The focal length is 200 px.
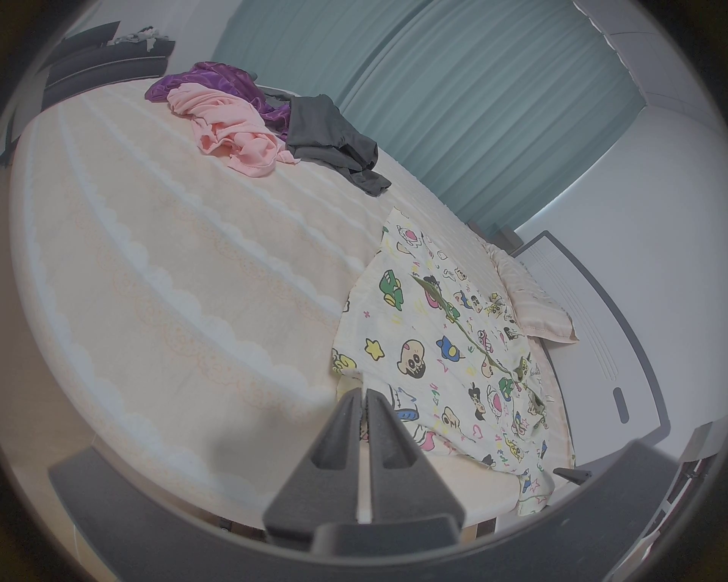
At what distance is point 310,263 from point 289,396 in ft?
0.411

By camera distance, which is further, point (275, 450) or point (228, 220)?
point (228, 220)

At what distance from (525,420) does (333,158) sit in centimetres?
65.7

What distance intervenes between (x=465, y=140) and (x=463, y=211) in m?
0.589

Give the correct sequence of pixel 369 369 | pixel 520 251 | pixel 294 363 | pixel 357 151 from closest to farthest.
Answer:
pixel 294 363, pixel 369 369, pixel 357 151, pixel 520 251

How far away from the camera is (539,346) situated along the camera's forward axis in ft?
2.401

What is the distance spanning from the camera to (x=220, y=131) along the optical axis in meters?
0.180

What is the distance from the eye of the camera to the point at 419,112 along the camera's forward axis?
1.064 m

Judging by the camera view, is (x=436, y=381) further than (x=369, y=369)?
Yes

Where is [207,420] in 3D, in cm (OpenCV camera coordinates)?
(-8.6, 7.2, 7.9)

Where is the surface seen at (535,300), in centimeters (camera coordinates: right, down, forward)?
(78.5, 4.2, 71.4)

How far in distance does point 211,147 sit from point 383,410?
33.5cm

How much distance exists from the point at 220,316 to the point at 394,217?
36.4 cm

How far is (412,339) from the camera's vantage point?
21.2 centimetres

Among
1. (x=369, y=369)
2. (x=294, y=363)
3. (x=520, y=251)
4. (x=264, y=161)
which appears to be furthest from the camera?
(x=520, y=251)

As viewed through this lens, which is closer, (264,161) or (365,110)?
(264,161)

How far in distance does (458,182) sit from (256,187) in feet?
5.310

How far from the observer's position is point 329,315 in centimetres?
17.3

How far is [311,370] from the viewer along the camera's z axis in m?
0.134

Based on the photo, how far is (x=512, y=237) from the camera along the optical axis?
138.1 cm

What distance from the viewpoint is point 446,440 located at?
14.5 centimetres

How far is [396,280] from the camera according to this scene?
241mm

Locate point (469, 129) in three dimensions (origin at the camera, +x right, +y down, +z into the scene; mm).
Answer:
(769, -1169, 1052)
